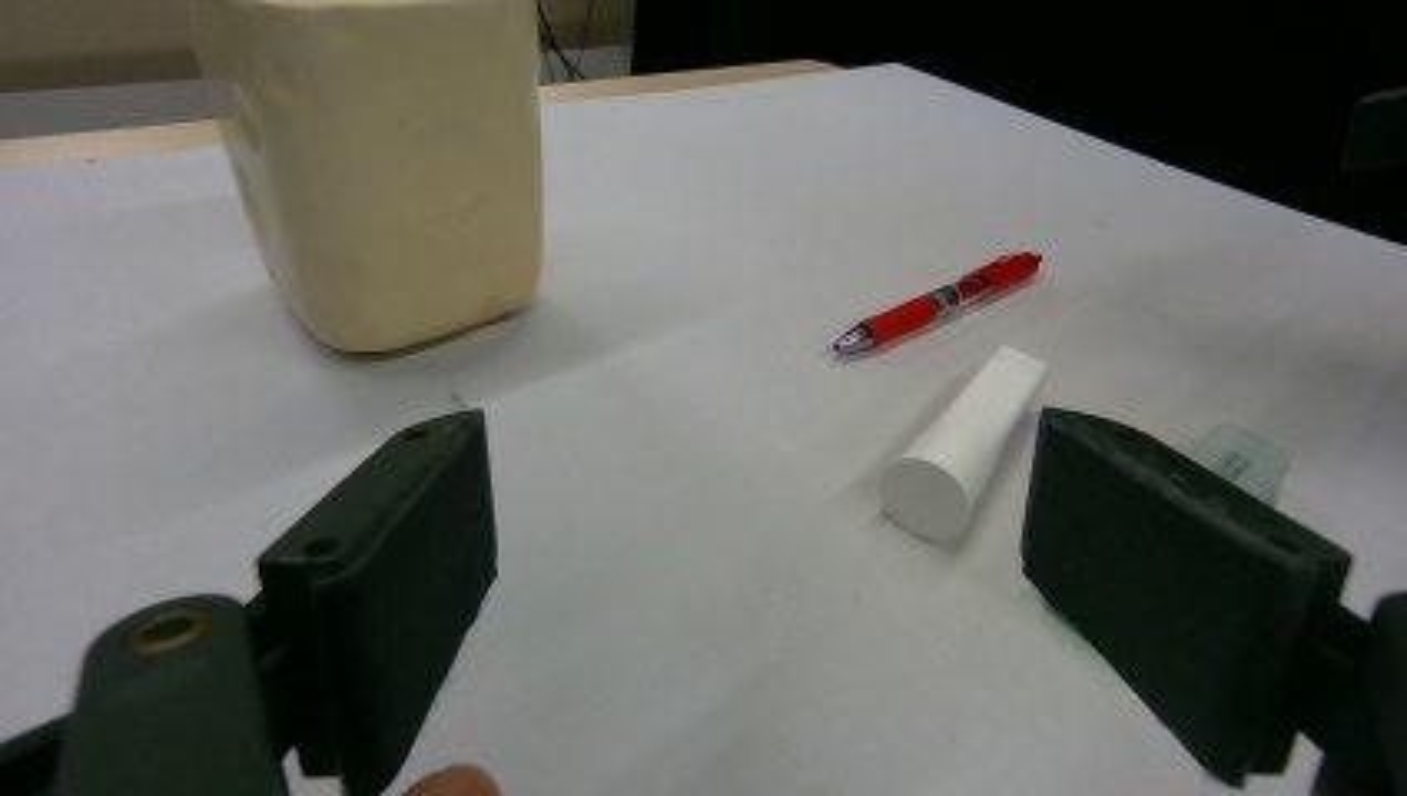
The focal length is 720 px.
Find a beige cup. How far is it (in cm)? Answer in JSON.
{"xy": [373, 91], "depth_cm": 19.1}
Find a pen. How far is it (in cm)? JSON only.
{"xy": [1010, 270], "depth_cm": 33.3}
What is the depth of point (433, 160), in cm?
21.3
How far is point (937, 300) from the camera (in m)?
0.30
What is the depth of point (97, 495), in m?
0.19
